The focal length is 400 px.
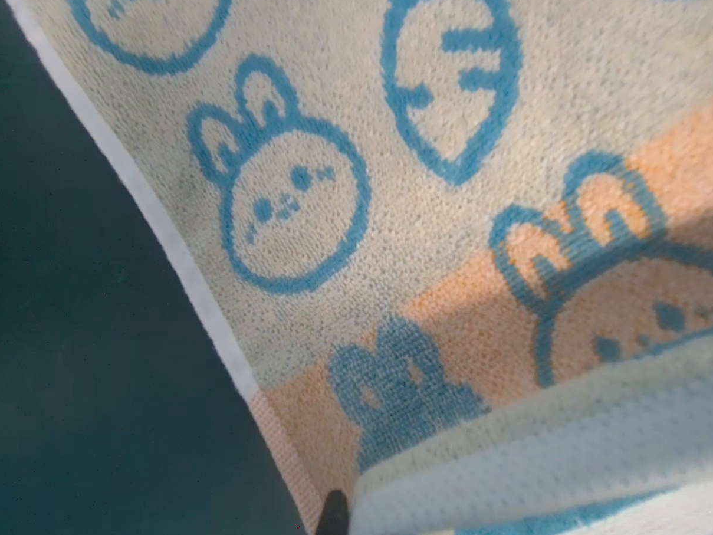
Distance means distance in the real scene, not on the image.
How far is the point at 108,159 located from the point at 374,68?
0.097 meters

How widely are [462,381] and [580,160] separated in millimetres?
58

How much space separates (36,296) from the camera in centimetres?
15.9

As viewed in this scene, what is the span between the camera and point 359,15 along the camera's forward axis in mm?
105

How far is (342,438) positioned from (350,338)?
0.091 feet

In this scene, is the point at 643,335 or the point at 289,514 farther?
the point at 289,514

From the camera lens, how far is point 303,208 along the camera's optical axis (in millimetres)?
114

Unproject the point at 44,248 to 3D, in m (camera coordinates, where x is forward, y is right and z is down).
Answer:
(0.155, -0.124, -0.007)

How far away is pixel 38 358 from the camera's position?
162 millimetres

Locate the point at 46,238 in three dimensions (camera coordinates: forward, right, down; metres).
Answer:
(0.154, -0.123, -0.011)

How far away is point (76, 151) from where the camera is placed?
0.480 feet

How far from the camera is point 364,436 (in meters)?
0.113

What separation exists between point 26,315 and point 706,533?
0.231 m

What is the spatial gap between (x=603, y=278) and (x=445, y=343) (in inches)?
1.56

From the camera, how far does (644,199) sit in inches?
3.52

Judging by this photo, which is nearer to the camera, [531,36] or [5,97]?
[531,36]

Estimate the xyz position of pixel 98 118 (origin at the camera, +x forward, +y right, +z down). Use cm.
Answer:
(13.4, -9.0, -4.8)

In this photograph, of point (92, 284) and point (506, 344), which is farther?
point (92, 284)

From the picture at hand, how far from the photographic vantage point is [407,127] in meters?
0.104

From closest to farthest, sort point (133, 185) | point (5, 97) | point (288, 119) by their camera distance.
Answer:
point (288, 119) → point (133, 185) → point (5, 97)

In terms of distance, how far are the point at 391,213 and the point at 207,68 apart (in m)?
0.071

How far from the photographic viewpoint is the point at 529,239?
0.319 ft

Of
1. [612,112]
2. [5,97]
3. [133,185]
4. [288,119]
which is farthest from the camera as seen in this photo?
[5,97]
